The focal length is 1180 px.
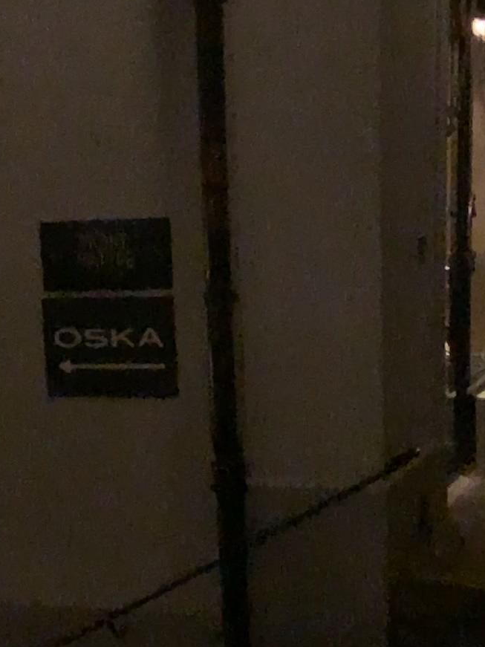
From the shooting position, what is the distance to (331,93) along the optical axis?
4.30 metres

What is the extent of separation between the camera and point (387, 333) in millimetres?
4656

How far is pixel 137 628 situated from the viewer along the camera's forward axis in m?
4.85

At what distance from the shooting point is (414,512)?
4.81 metres

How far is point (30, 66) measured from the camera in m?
4.62

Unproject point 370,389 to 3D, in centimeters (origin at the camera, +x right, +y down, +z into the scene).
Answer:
(49, 26, 454)

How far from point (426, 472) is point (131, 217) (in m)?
1.60

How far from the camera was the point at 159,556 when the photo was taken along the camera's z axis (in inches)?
187

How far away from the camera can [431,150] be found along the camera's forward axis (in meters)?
4.88

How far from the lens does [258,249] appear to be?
445 cm

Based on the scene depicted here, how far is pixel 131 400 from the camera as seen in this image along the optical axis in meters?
4.67

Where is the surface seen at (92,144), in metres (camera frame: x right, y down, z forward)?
(-0.58, -0.69, 4.59)

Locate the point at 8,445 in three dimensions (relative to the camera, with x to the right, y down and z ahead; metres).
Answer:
(-0.97, 0.51, 4.85)
